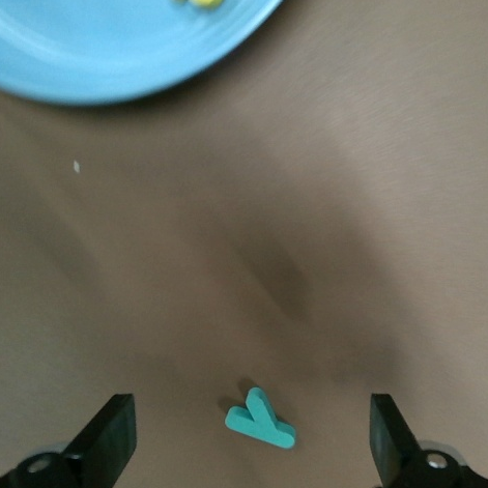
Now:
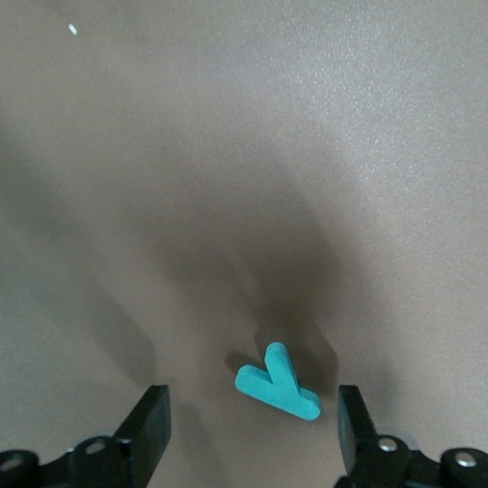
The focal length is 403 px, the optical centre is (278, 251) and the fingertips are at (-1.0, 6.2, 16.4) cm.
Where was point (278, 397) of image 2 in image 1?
[259, 431]
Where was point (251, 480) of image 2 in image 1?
out of view
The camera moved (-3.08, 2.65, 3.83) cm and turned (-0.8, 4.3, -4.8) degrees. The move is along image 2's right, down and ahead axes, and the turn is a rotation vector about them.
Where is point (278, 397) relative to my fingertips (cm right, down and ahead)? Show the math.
Match in image 1: (259, 431)
Lens distortion: small
Corrected for the turn = (259, 431) rotated by (0.8, -4.3, 4.8) degrees = (214, 422)
Disparity in x = 214 - 278 = -64 px
Pixels from centre = 214 - 278 = -64 px
Depth = (focal length * move right - pixels from centre * move ahead) / disparity = (403 * (-3.08) - (-64) * 3.83) / (-64) = (-1241.24 - (-245.12)) / (-64) = -996.12 / (-64) = 15.6 cm
Right of the camera = (x - centre x) * depth / focal length = (278 - 278) * 15.6 / 403 = 0.0 cm
Down from the camera = (y - centre y) * depth / focal length = (397 - 251) * 15.6 / 403 = 5.7 cm
From the fingertips = (right, down, depth) - fingertips = (0.0, 5.7, 15.6) - (-1.0, 6.2, 16.4) = (1.0, -0.5, -0.8) cm
If I closed now, would that point be between the fingertips? yes
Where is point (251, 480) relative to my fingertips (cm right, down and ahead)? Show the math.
Match in image 1: out of view, so can't triangulate
Depth by eye ~ 17.0 cm
Right of the camera ~ -1.2 cm
Down from the camera ~ 9.8 cm
From the fingertips = (right, down, depth) - fingertips = (-1.2, 9.8, 17.0) - (-1.0, 6.2, 16.4) = (-0.2, 3.6, 0.6) cm
If I closed now, would that point be between the fingertips? no
